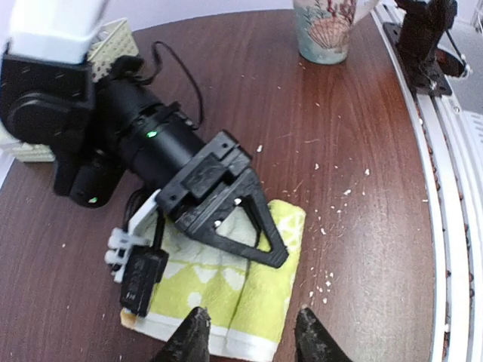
end effector to the towel near (x=245, y=296) axial: 7.2 cm
lateral gap to the towel near (x=245, y=296): Left: 0.4 cm
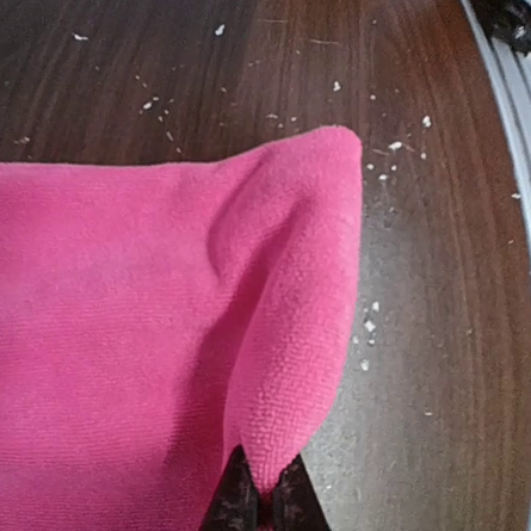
end effector to the pink towel near (x=87, y=328) axial: 2.8 cm
lateral gap to the pink towel near (x=87, y=328): Left: 5.2 cm
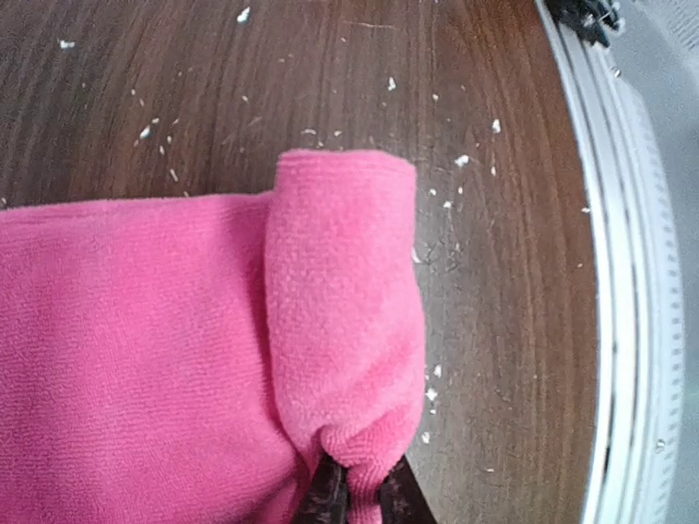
lateral gap to the pink towel near (x=194, y=344): Left: 4.0 cm
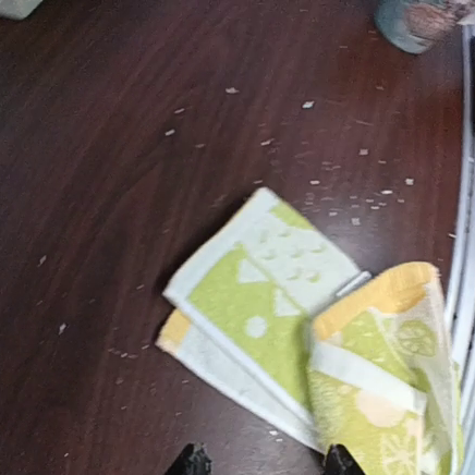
lateral gap to the towel near (x=384, y=376): Right: 8.5 cm
